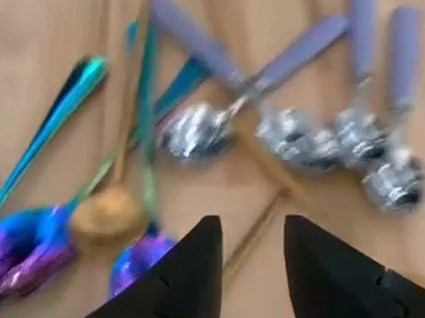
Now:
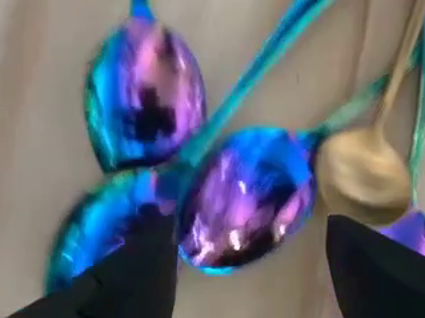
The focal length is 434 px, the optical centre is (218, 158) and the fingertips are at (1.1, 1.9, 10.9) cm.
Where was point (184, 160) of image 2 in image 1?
out of view
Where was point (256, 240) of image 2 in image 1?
[5, 289]
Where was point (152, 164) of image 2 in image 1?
out of view
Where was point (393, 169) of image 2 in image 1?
[123, 208]
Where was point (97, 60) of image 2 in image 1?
out of view
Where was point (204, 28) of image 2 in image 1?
out of view
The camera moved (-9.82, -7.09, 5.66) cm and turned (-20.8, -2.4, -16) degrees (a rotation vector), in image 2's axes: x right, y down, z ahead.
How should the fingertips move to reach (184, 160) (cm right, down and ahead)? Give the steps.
Match in image 1: out of view, so can't triangulate
Depth: about 15.2 cm
Right of the camera = (x - centre x) * depth / focal length = (184 - 218) * 15.2 / 434 = -1.2 cm
Down from the camera = (y - centre y) * depth / focal length = (160 - 158) * 15.2 / 434 = 0.1 cm
Offset = (right, down, depth) - fingertips = (-1.2, 0.1, 15.2) - (1.1, 1.9, 10.9) = (-2.3, -1.8, 4.3) cm
Is that point where the fingertips would close? no
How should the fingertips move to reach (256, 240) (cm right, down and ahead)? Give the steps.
Match in image 1: (5, 289)
Lens distortion: small
Corrected for the turn = (5, 289) rotated by (20.8, 2.4, 16) degrees = (25, 70)
Disparity in x = 25 - 256 = -231 px
Pixels from centre = 25 - 218 = -193 px
Depth = (focal length * move right - pixels from centre * move ahead) / disparity = (434 * (-9.82) - (-193) * 5.66) / (-231) = (-4261.88 - (-1092.38)) / (-231) = -3169.5 / (-231) = 13.7 cm
Right of the camera = (x - centre x) * depth / focal length = (256 - 218) * 13.7 / 434 = 1.2 cm
Down from the camera = (y - centre y) * depth / focal length = (240 - 158) * 13.7 / 434 = 2.6 cm
Offset = (right, down, depth) - fingertips = (1.2, 2.6, 13.7) - (1.1, 1.9, 10.9) = (0.1, 0.7, 2.8) cm
Is that point where the fingertips would close? no
